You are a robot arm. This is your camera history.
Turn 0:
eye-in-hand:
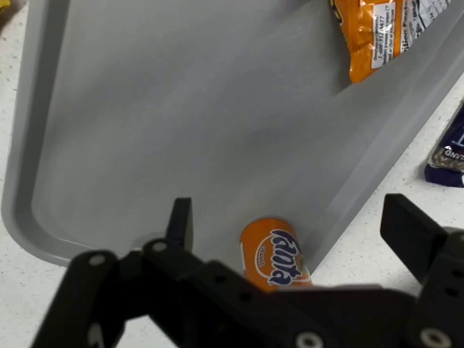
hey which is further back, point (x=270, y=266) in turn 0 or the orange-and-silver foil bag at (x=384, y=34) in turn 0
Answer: point (x=270, y=266) in turn 0
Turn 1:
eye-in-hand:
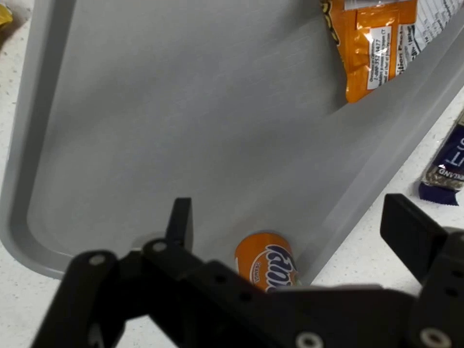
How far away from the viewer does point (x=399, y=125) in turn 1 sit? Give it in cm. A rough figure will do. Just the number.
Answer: 30
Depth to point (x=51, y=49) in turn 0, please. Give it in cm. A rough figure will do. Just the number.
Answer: 25
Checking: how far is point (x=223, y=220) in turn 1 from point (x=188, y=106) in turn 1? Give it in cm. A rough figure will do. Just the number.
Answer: 12
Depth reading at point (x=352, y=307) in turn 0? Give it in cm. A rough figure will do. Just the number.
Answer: 9
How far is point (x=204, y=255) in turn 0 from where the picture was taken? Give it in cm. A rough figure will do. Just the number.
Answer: 37
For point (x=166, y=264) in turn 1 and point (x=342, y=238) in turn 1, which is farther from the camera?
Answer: point (x=342, y=238) in turn 1
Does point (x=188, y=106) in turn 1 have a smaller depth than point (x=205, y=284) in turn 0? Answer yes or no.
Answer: no
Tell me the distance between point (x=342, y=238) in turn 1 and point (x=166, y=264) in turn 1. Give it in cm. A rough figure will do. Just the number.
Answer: 28
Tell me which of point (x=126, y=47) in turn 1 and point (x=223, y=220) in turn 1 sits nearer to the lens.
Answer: point (x=126, y=47) in turn 1
